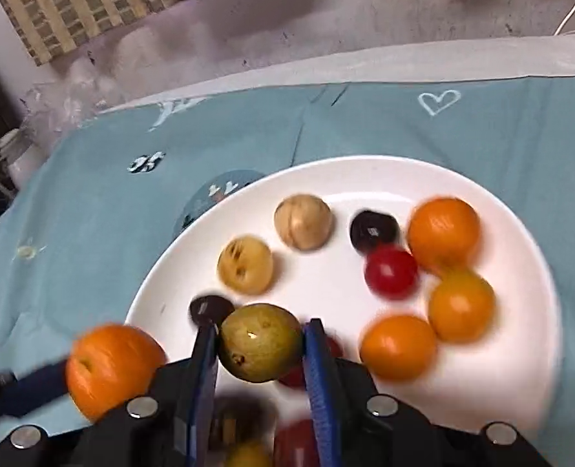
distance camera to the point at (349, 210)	0.278 m
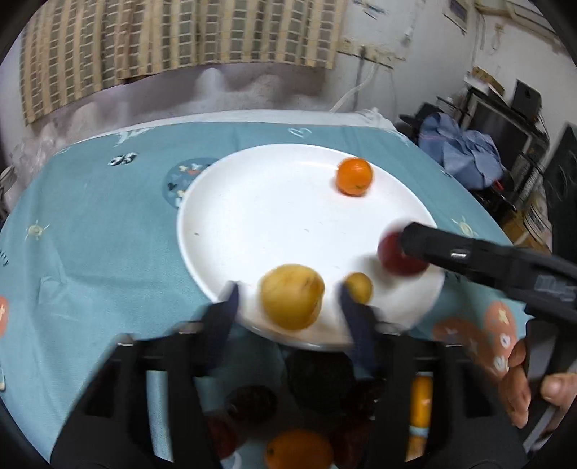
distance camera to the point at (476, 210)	0.283 m
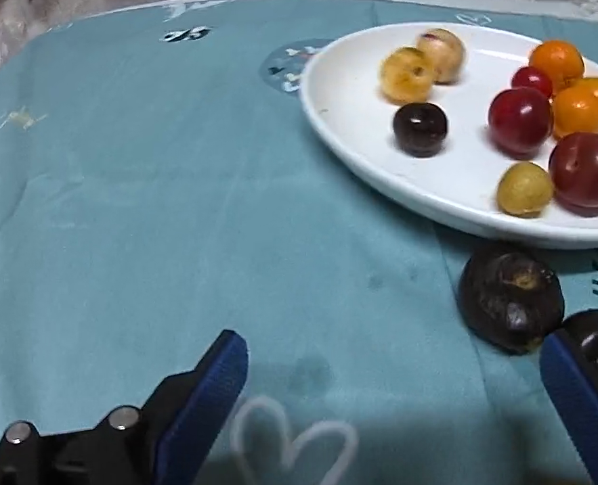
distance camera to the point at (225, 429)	0.134 m
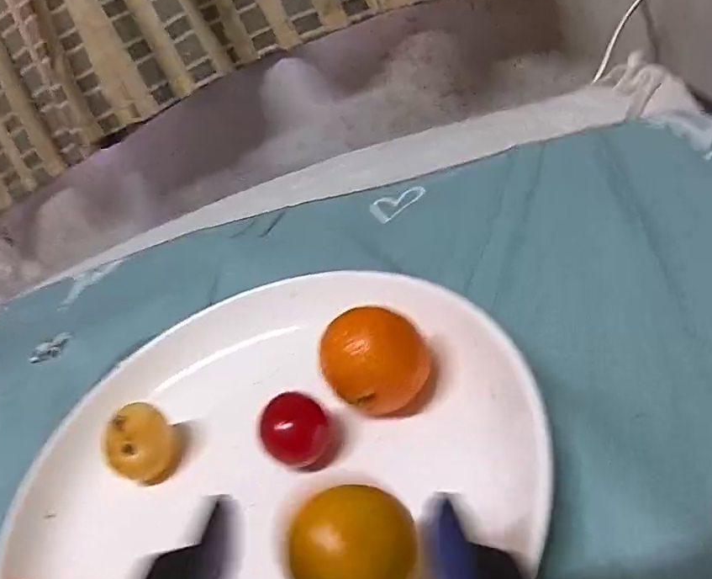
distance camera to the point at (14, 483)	0.278 m
